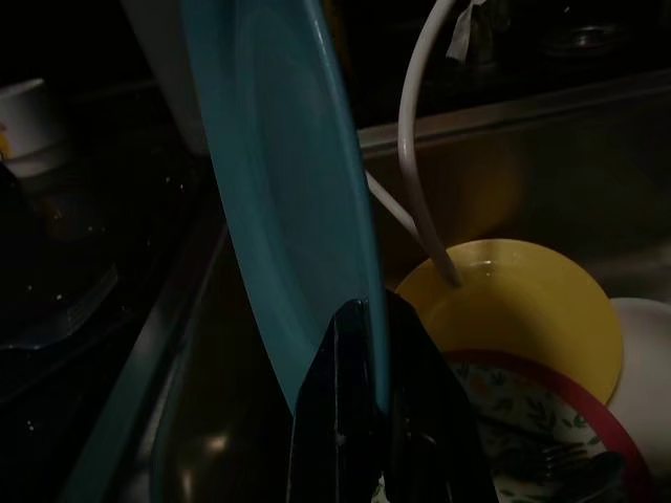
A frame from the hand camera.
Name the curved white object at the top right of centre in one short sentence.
It is a white hose or tube.
Along the viewing direction, how far away is the point at (275, 368)? In centimeters, please. No need to be exact. Write numbers in words.
Nineteen centimetres
Find the distance between the yellow plate located at (524, 313) and the camera. In centimeters, please. No need to be exact. Write numbers in words.
Thirty-seven centimetres
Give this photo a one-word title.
Dishes
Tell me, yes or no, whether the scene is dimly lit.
Yes, it's quite dark.
